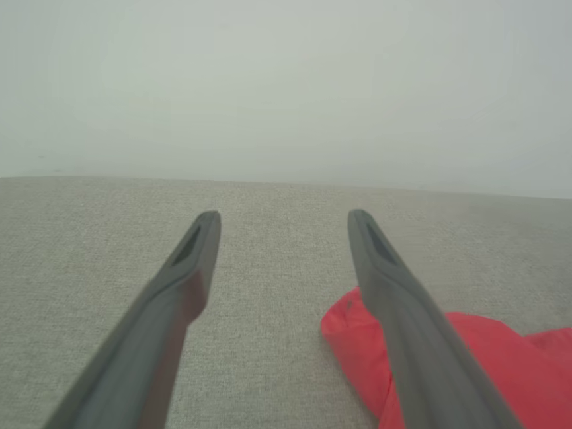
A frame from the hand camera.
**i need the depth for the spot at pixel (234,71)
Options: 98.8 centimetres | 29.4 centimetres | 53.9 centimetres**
53.9 centimetres

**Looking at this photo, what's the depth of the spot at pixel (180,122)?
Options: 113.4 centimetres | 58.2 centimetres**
58.2 centimetres

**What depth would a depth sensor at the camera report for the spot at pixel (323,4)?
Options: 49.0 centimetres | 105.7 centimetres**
49.0 centimetres

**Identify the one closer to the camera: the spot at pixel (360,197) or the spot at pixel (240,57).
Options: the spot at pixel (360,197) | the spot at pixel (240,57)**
the spot at pixel (360,197)

